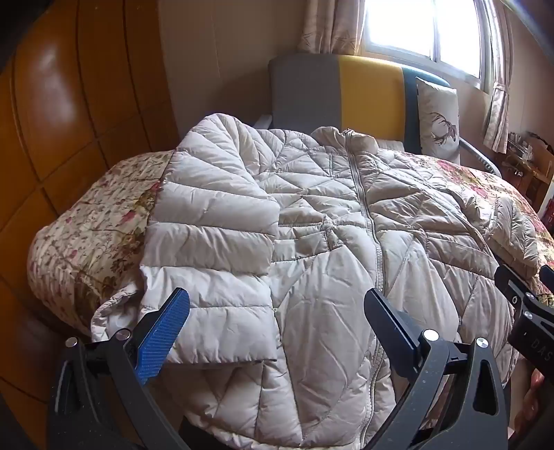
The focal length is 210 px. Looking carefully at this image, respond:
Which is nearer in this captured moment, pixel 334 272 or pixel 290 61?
pixel 334 272

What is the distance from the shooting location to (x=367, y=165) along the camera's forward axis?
39.0 centimetres

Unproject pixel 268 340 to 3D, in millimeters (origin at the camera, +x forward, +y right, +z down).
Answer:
(154, -7, 85)

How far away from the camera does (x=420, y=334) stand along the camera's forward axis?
0.212 ft

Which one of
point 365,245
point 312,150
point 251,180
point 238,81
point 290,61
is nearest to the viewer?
point 365,245

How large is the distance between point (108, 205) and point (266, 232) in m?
0.522

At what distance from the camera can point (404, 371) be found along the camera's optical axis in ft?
0.197

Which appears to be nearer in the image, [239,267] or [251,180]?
[239,267]

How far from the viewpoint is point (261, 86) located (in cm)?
118.4

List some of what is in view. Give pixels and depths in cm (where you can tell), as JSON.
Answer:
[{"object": "wooden wardrobe", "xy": [69, 120]}, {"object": "headboard", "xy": [366, 93], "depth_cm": 90.4}, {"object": "bed", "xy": [96, 221], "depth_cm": 40.4}]

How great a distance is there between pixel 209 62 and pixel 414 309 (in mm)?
1674

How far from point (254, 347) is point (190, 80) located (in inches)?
67.43

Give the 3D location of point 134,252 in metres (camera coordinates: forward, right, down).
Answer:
(0.312, -0.248, 0.035)

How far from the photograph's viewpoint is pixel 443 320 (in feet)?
0.466

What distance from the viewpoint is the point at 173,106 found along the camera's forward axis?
1.337 meters

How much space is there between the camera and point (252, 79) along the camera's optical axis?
116.1cm

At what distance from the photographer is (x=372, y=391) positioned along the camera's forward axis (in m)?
0.127

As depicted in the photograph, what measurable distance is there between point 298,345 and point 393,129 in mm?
1230
